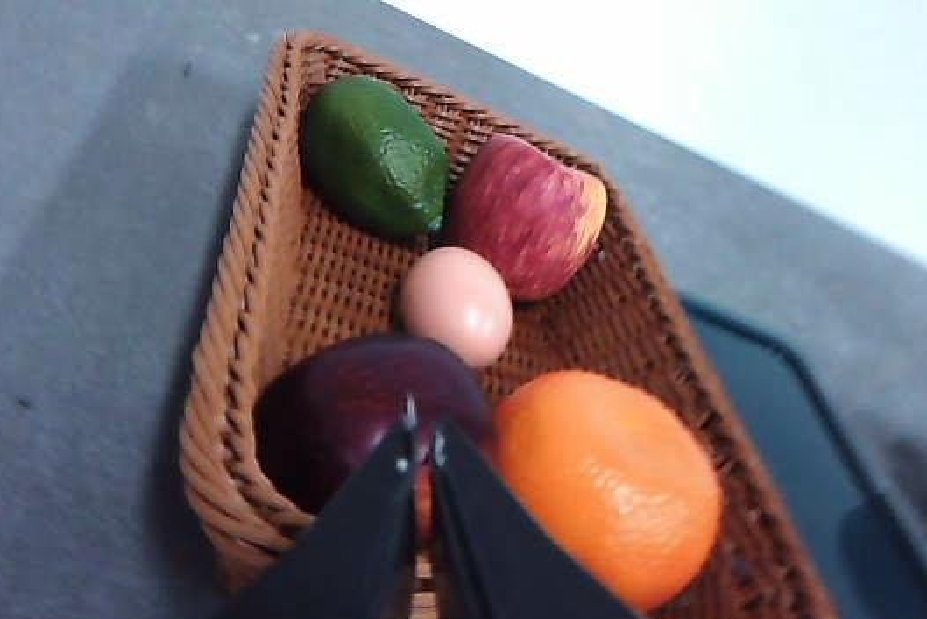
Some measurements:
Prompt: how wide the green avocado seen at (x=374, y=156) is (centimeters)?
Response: 8.1 cm.

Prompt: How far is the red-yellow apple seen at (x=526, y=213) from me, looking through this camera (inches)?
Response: 13.7 in.

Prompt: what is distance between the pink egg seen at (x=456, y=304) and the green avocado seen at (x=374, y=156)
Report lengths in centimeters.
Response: 8.4 cm.

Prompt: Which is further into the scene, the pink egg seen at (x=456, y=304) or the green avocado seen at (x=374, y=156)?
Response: The green avocado.

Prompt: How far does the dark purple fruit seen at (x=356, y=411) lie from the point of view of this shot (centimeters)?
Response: 20.1 cm.

